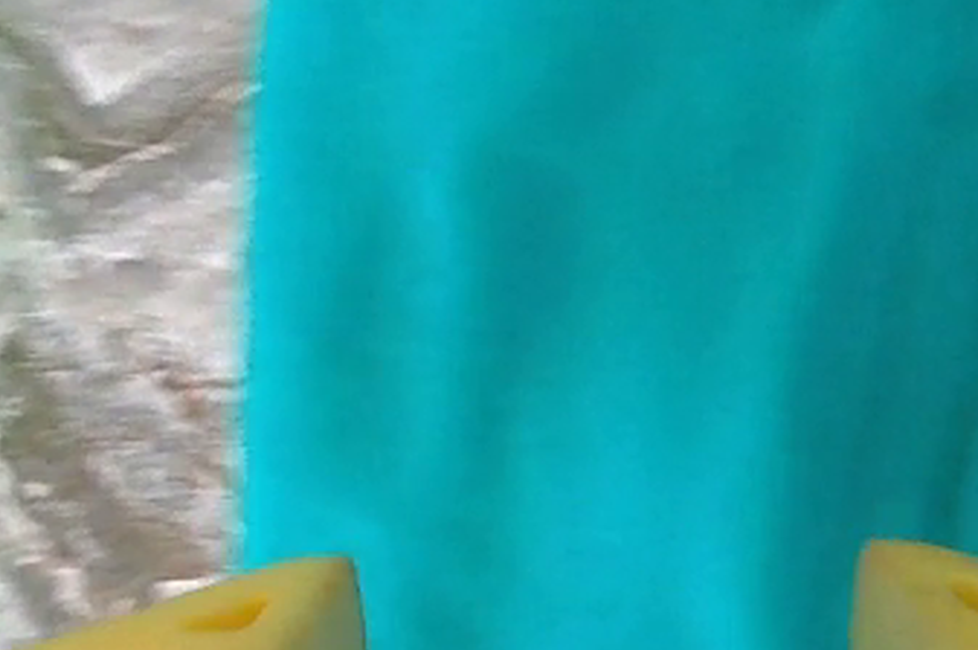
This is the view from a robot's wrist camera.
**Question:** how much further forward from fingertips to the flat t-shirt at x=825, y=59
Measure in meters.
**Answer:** 0.053 m

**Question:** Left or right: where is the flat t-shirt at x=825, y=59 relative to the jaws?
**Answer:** right

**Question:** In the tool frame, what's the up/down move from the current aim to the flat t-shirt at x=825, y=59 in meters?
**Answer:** 0.029 m up

